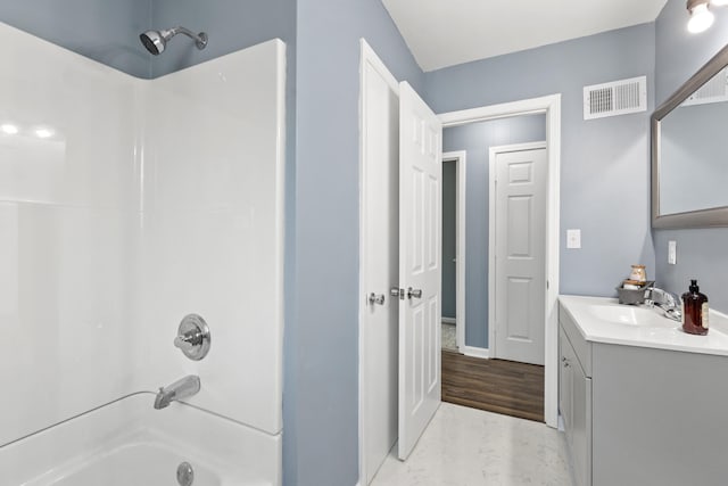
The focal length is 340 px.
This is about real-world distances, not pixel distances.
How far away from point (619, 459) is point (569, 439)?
562 mm

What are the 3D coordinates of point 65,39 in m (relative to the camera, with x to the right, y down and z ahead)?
(-1.11, -0.76, 1.25)

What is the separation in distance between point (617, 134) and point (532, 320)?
1.84m

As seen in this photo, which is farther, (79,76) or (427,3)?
(427,3)

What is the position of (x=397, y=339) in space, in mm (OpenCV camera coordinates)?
(201, 580, 2018)

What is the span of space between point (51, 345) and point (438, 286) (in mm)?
2023

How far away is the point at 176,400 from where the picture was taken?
126cm

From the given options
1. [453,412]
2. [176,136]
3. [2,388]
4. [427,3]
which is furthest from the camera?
[453,412]

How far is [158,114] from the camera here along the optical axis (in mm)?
1442

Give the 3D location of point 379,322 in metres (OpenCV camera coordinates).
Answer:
(0.08, 0.42, 1.77)

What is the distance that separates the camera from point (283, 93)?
3.85 ft

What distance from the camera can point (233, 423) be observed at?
1246mm

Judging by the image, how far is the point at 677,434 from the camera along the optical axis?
1.19 metres

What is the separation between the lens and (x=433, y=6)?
6.15 ft

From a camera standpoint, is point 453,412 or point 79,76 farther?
point 453,412

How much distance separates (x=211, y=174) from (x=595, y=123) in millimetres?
2258

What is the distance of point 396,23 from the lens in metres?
2.02

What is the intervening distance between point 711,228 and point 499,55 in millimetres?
1647

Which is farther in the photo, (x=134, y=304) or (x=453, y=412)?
(x=453, y=412)

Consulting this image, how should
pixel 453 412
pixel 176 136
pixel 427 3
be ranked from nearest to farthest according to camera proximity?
pixel 176 136 < pixel 427 3 < pixel 453 412

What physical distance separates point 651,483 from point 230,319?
5.42ft

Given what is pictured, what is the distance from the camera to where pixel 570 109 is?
2.18m

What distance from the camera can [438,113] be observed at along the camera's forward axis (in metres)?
2.58
